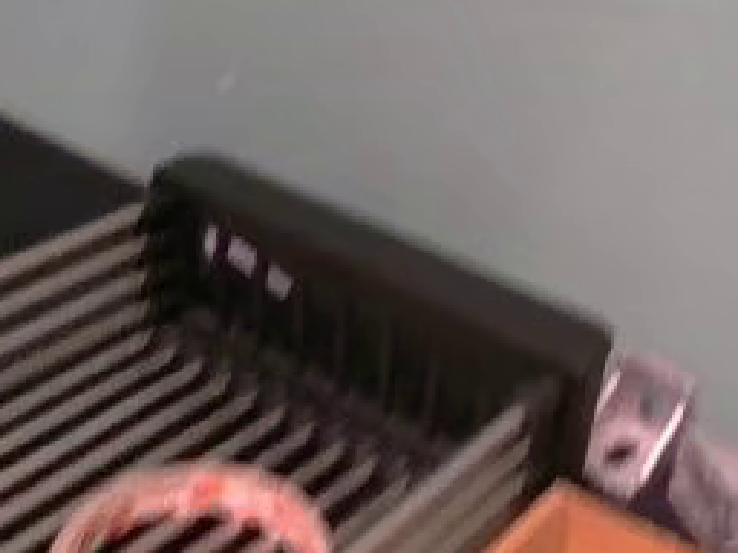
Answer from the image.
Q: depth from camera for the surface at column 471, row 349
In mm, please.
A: Somewhere near 413 millimetres.
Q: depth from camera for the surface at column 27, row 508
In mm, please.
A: Somewhere near 423 millimetres.
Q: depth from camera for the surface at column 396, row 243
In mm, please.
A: Somewhere near 448 millimetres.
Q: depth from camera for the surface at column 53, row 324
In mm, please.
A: Somewhere near 471 millimetres.
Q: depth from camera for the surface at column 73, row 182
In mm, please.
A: Somewhere near 681 millimetres.
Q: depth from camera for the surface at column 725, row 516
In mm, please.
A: Somewhere near 422 millimetres.
